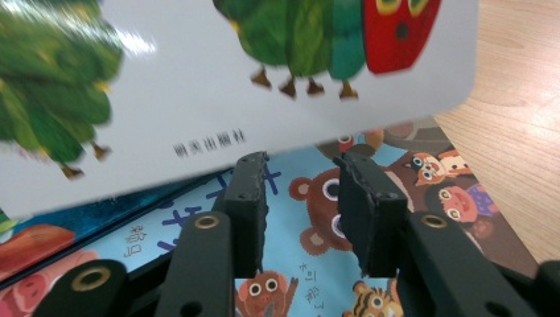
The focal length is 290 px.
Q: What distance is the spot at (x=506, y=251) from the camera at? In mm, please. Just the number.
A: 111
Q: Please identify which of the spot at (x=416, y=288) and the spot at (x=505, y=86) is nearest the camera.
A: spot at (x=416, y=288)
Q: depth from camera for the spot at (x=279, y=270)
In mm, please. Just the number.
A: 118
Q: If I'm looking through this camera, how far away is the spot at (x=134, y=116)? In mm, please. Just the number.
A: 98
Q: Estimate depth: the spot at (x=209, y=107). In mm, please. Just the number.
A: 103
Q: In the actual world, the spot at (x=134, y=116) is how far from the spot at (x=505, y=86)? In mm, please. Just the number.
A: 222
Q: What's the distance to the spot at (x=349, y=140) from the camera position? In mm, please. Just the number.
A: 153
